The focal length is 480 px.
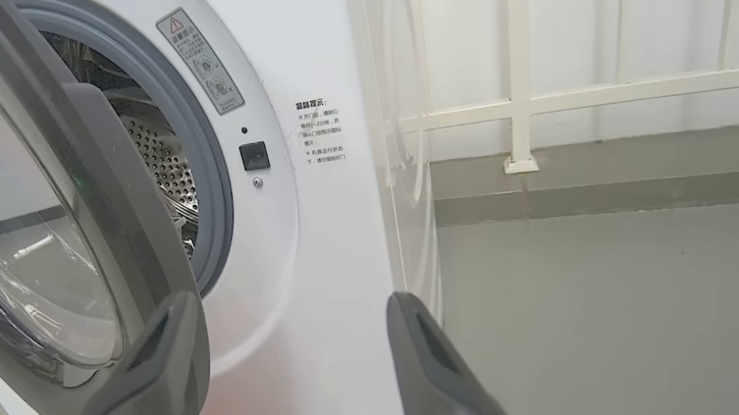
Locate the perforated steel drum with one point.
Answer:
[159,161]

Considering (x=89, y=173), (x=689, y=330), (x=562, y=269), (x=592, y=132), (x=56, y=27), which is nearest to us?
(x=89, y=173)

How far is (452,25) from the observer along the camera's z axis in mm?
991

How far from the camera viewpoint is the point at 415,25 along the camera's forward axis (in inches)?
37.93

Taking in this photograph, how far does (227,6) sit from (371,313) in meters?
0.246

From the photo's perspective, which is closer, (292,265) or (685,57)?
(292,265)

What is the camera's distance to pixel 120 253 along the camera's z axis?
21.1 cm

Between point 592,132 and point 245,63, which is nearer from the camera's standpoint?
point 245,63

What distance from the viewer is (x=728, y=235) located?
3.049 ft

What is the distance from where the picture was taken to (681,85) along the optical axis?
1.011m

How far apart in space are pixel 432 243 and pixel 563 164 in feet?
1.761

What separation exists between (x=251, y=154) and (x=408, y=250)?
0.536 feet

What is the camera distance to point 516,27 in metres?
0.957

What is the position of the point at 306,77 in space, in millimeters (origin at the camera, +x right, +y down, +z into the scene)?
(-41, -85, 315)

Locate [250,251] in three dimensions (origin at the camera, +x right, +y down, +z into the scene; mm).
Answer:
(-100, 38, 400)

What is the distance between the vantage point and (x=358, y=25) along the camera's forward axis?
31.9cm

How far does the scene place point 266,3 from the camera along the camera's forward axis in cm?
30.1

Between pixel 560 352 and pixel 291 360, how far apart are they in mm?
446
